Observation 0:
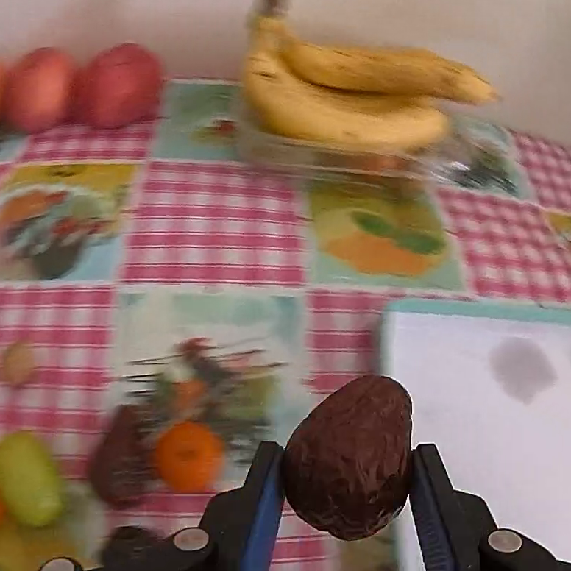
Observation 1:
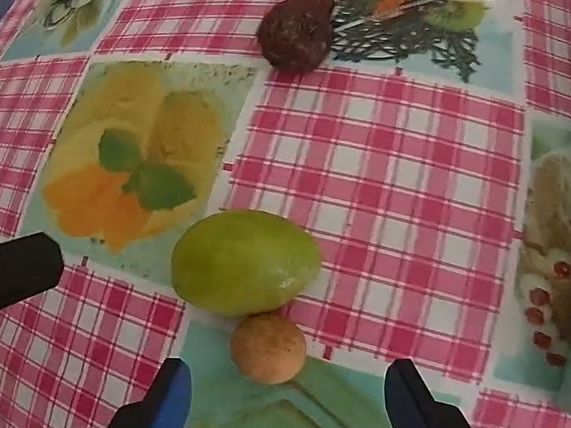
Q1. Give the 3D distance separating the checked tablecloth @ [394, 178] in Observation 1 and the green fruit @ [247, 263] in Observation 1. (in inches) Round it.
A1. 3

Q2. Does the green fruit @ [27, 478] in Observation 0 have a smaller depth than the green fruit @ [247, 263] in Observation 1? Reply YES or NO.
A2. NO.

